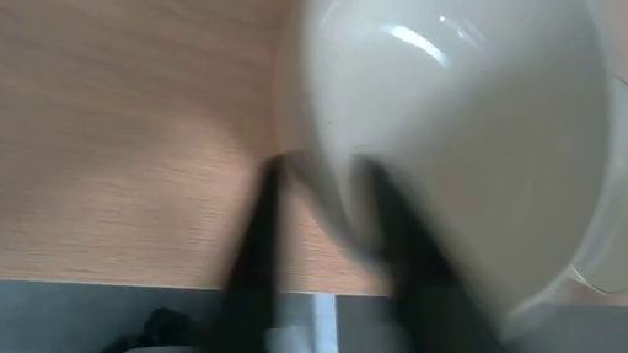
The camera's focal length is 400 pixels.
Prompt: The point at <89, 226> — depth?
(A) 13 cm
(B) 25 cm
Response: A

Prompt: how far behind the point at <7, 27>, depth-wise, is the point at <347, 89>?
(A) 4 cm
(B) 2 cm
(C) 1 cm
Response: A

Prompt: So how far away from us is the point at <605, 143> in this picture?
(A) 7 cm
(B) 30 cm
(C) 15 cm
(D) 4 cm
Response: C

Prompt: What's the distance to the point at <579, 207> from the camera position?
(A) 15 cm
(B) 64 cm
(C) 40 cm
(D) 25 cm
Response: A

Prompt: How far from the point at <605, 143> is the point at <563, 251>?
(A) 8 cm
(B) 4 cm
(C) 2 cm
(D) 17 cm
Response: B

Prompt: Tell me how far into the scene the point at <435, 106> sits, measured from the camera.
(A) 8 cm
(B) 11 cm
(C) 17 cm
(D) 6 cm
Response: C

